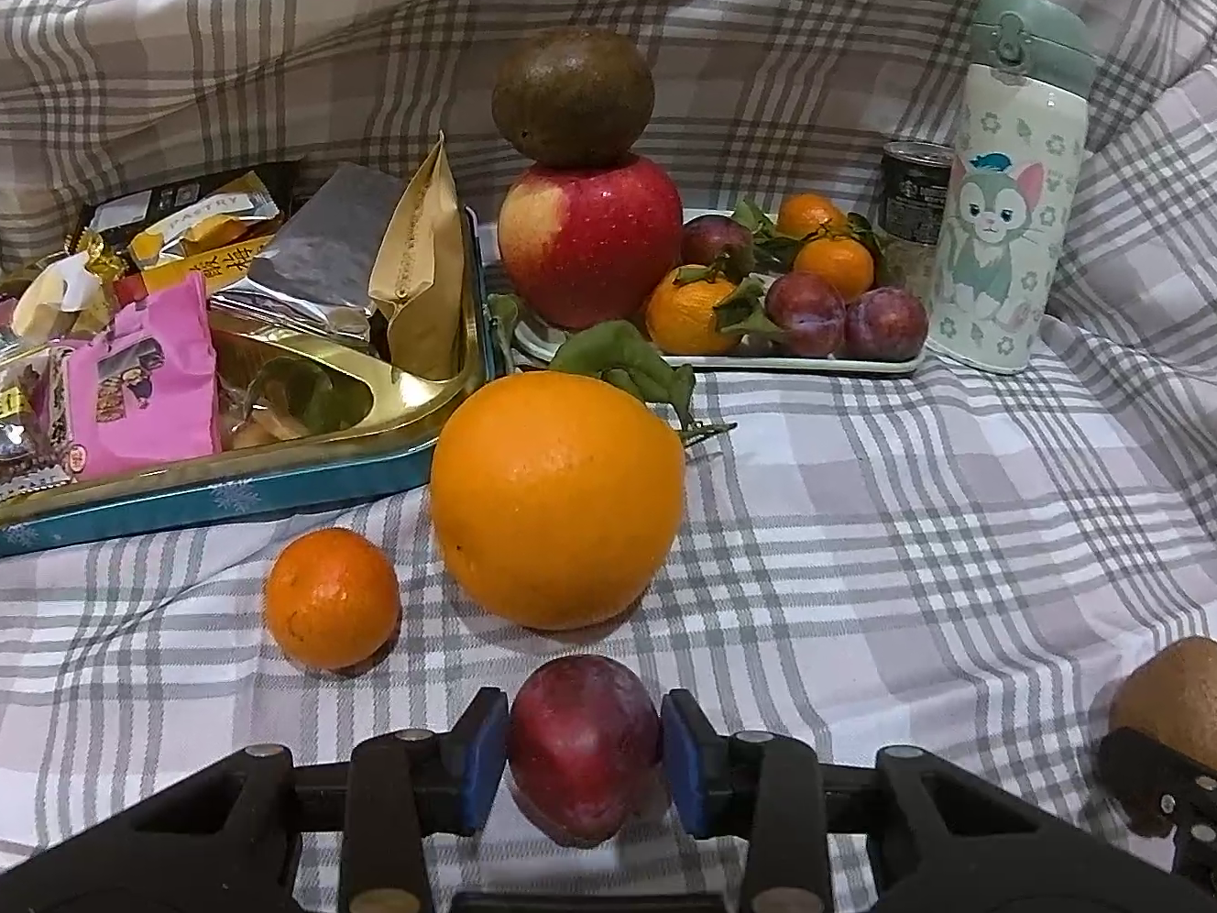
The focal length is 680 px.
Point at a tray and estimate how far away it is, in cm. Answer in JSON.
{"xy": [768, 363], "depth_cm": 26.3}
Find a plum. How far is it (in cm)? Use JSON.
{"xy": [585, 755], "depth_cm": 13.4}
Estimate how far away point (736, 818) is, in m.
0.098
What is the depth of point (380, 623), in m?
0.182
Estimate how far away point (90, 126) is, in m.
0.225
